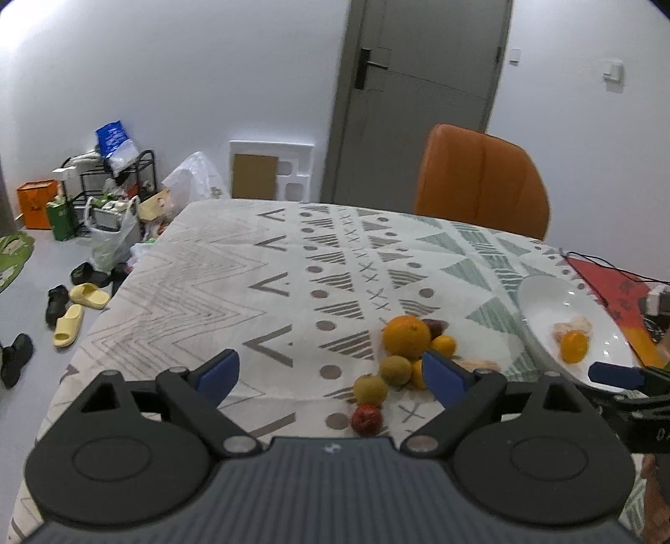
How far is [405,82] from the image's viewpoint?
4.517ft

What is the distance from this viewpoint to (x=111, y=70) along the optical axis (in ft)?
3.707

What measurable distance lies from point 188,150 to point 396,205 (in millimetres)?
1263

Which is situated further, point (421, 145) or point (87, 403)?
point (421, 145)

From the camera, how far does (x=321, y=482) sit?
49mm

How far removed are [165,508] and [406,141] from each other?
5.898ft

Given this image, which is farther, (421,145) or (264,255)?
(421,145)

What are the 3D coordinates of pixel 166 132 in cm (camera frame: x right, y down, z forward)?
(-93.2, -82.8, 143.4)

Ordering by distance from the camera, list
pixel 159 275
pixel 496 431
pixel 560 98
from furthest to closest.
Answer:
1. pixel 560 98
2. pixel 159 275
3. pixel 496 431

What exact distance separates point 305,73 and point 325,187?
0.661m

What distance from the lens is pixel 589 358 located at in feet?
0.962

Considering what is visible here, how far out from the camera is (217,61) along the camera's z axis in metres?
1.239

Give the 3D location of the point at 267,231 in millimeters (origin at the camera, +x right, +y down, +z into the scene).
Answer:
(-89, -67, 423)

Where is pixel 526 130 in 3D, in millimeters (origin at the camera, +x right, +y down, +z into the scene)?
(957, -734, 1185)

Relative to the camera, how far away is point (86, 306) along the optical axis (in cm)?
115.7

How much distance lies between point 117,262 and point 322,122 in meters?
1.323

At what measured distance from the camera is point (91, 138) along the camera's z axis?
1346 mm

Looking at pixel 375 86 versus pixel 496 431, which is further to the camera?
pixel 375 86

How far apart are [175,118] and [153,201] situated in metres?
0.481

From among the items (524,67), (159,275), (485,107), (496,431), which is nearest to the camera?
(496,431)

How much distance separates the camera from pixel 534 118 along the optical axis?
3.617 ft

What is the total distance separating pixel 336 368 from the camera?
25.8 centimetres

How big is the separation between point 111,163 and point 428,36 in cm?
182.1
